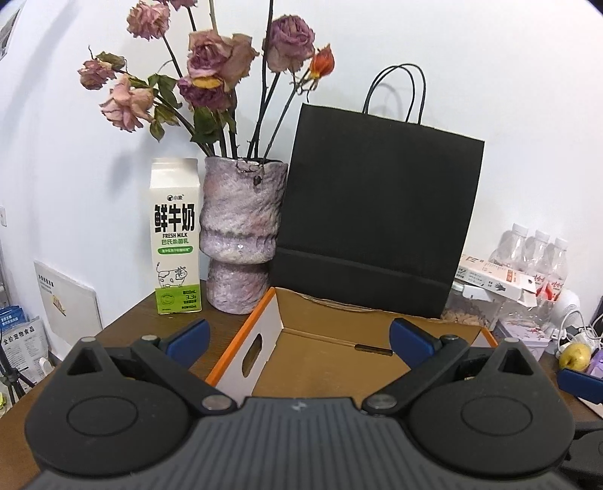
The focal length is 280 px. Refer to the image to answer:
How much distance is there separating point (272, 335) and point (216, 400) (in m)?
0.311

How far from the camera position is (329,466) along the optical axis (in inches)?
1.57

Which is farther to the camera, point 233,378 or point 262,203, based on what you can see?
point 262,203

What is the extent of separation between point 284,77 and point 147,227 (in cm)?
41.5

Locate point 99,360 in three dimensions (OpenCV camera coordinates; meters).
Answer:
(-0.063, 0.034, 0.067)

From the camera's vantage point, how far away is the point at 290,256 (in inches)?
15.11

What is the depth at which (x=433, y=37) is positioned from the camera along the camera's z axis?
1.114ft

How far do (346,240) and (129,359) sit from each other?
31.4 centimetres

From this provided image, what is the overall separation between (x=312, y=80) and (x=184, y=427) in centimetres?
25.9

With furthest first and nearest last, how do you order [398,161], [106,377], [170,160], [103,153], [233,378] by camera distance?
1. [103,153]
2. [170,160]
3. [398,161]
4. [233,378]
5. [106,377]

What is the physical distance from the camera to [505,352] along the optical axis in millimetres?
74

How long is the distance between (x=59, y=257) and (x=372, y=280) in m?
0.918

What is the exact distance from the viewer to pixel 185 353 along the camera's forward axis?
11.0 cm

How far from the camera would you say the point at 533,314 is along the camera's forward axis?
0.392 metres

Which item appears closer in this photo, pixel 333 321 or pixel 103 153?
pixel 333 321

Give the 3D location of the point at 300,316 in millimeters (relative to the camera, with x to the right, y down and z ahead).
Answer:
(1, 93, 393)

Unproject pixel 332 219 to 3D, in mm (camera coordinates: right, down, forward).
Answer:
(41, -42, 362)

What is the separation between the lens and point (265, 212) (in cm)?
38.2

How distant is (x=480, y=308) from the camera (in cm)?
36.1

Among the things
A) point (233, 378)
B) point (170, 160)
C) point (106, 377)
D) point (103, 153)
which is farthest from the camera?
point (103, 153)

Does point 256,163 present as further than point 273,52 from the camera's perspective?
Yes

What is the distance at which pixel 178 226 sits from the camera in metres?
0.361

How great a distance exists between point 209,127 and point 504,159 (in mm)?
484
